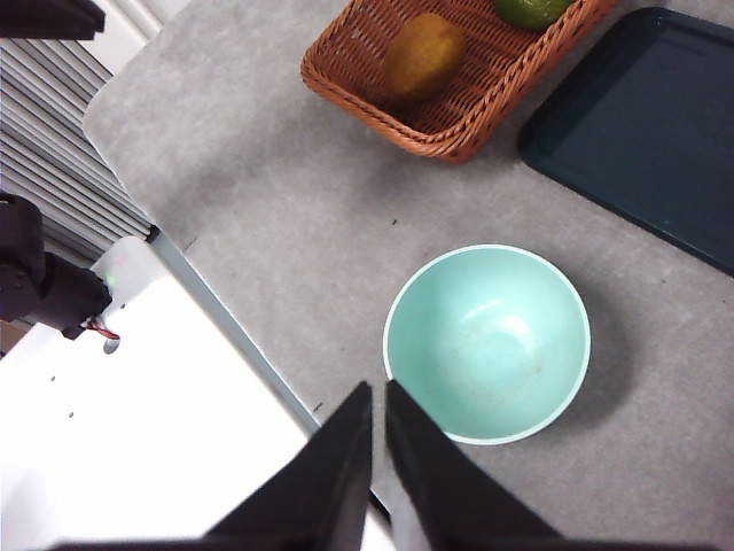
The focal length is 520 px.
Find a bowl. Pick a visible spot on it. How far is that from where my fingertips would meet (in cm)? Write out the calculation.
Where the fingertips would meet: at (380, 398), depth ≈ 12.3 cm
Bowl: at (487, 335), depth ≈ 35.9 cm
Ahead = object depth − fingertip depth = 35.9 − 12.3 = 23.6 cm
Right of the fingertips ≈ 7.7 cm
Down from the fingertips ≈ 1.3 cm
Total distance = √(ahead² + right² + down²) = √(23.6² + 7.7² + 1.3²) = 24.9 cm
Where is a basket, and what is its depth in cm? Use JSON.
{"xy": [460, 126], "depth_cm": 36.0}
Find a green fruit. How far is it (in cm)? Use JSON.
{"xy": [541, 17], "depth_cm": 40.8}
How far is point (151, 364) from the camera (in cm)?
45.9
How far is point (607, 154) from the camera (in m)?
0.378
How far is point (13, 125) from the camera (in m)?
1.099
